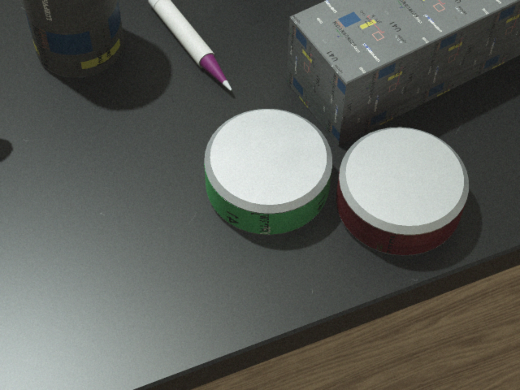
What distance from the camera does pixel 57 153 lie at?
70.1cm

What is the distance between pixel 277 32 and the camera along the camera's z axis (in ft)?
2.512

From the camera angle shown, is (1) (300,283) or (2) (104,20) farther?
(2) (104,20)

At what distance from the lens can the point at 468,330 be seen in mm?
1542

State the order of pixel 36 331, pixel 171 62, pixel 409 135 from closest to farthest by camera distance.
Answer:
1. pixel 36 331
2. pixel 409 135
3. pixel 171 62

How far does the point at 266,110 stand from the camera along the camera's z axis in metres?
0.679

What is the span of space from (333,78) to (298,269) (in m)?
0.128

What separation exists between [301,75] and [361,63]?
64 mm

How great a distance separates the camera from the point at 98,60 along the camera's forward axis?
2.380 feet

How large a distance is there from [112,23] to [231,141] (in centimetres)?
13.2

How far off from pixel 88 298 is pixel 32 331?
4.0 centimetres

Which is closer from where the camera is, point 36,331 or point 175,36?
point 36,331

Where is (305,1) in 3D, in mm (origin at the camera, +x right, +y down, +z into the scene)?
(35, -152, 784)

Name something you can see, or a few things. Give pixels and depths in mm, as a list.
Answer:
- marker (188,38): 743 mm

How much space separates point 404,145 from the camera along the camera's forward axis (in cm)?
66.4

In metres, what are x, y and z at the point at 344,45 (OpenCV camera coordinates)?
(0.056, -0.099, 0.666)

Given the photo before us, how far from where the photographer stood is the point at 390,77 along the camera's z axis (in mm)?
674

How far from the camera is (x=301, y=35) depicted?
67.7 centimetres
